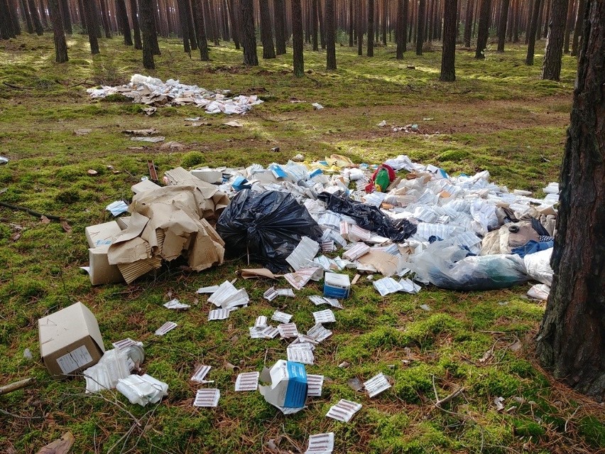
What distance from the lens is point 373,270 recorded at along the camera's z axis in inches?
151

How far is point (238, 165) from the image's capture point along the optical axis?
6316 millimetres

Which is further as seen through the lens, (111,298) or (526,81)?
(526,81)

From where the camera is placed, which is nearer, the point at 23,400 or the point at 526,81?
the point at 23,400

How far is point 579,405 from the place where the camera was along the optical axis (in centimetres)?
215

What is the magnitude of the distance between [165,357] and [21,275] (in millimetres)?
1781

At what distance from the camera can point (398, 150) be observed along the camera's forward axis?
736 centimetres

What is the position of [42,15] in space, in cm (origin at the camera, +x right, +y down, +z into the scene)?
(-2497, -2029, 4031)

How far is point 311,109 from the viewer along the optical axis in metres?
11.0

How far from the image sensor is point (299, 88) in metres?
13.2

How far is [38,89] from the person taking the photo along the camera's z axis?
1183cm

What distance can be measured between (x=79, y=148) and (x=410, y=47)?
93.2 ft

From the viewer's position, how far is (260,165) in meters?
5.82

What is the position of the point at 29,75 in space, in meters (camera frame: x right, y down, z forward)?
(-8.57, -4.75, 13.16)

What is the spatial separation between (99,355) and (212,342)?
0.71 metres

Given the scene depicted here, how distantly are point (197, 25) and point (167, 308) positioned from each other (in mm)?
18669

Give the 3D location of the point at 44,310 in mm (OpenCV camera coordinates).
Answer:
(-1952, 628, 3168)

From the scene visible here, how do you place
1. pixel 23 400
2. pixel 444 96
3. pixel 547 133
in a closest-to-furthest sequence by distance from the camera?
pixel 23 400 → pixel 547 133 → pixel 444 96

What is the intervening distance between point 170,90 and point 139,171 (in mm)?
7022

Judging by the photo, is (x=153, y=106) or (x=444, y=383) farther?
(x=153, y=106)

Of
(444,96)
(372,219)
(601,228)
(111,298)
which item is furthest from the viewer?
(444,96)

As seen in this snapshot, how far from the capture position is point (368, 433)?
2168 mm

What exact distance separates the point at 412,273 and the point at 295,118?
7140mm
